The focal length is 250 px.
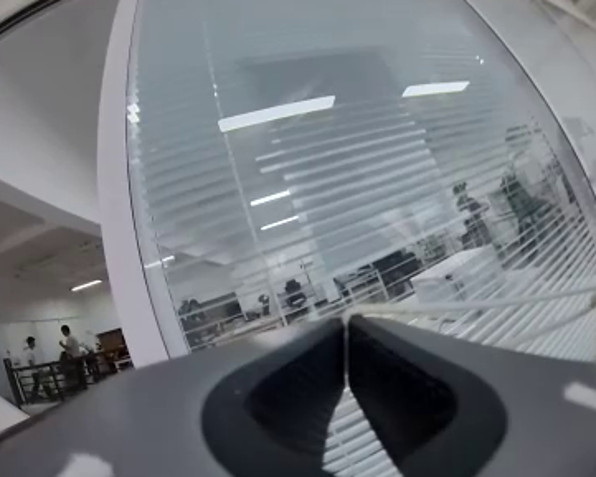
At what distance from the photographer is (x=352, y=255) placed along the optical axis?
37.4 cm

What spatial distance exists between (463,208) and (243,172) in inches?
15.66

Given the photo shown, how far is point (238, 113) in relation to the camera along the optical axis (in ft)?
1.290

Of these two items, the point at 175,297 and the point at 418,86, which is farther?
the point at 418,86

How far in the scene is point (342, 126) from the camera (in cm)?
40.8

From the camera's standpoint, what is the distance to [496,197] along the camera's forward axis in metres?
0.412

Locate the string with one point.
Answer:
(515, 301)

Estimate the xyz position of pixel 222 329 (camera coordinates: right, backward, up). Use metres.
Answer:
(-0.105, -0.340, -0.125)

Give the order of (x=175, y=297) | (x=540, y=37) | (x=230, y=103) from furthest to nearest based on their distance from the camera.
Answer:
(x=540, y=37)
(x=230, y=103)
(x=175, y=297)

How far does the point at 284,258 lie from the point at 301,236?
4.0 cm

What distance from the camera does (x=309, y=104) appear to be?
408 mm

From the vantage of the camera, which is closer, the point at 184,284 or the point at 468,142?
the point at 184,284

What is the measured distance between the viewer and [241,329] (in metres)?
0.343

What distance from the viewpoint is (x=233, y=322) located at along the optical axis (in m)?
0.343

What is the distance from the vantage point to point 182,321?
0.335m

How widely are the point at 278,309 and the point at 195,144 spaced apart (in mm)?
284

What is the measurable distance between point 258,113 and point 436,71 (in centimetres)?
43.8

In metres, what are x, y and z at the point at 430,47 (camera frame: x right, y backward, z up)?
(0.326, -0.464, 0.486)
